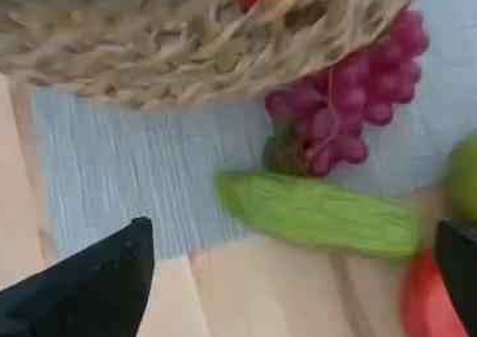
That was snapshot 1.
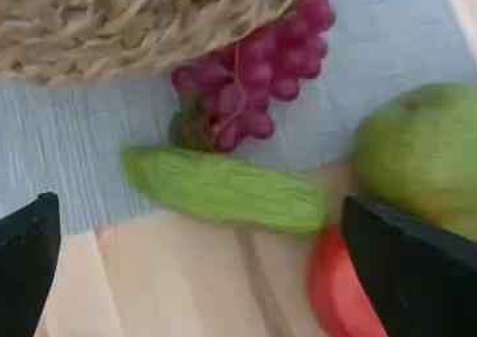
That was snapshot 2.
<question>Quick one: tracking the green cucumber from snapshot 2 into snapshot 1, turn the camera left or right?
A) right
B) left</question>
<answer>A</answer>
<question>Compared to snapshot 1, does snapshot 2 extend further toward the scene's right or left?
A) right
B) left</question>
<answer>A</answer>
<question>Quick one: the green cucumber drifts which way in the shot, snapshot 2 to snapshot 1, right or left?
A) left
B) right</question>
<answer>B</answer>
